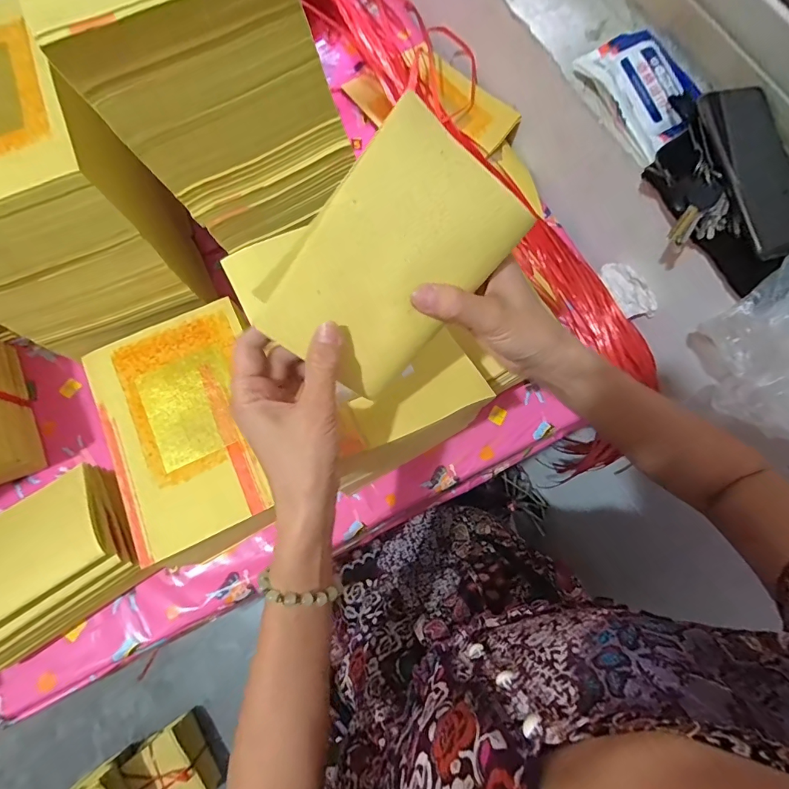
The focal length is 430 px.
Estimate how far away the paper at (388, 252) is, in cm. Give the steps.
Endpoints: (462, 145), (299, 358)
Actual size ≈ 17.1 cm
Size in the image = sqrt((462 - 299)^2 + (358 - 145)^2) = 268 px
Depth = focal length * actual size / size in the image = 430 * 17.1 / 268 = 27.4 cm
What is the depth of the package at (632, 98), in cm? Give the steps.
Endpoints: (605, 42), (679, 135)
Actual size ≈ 12.9 cm
Size in the image = sqrt((679 - 605)^2 + (135 - 42)^2) = 119 px
Depth = focal length * actual size / size in the image = 430 * 12.9 / 119 = 46.6 cm
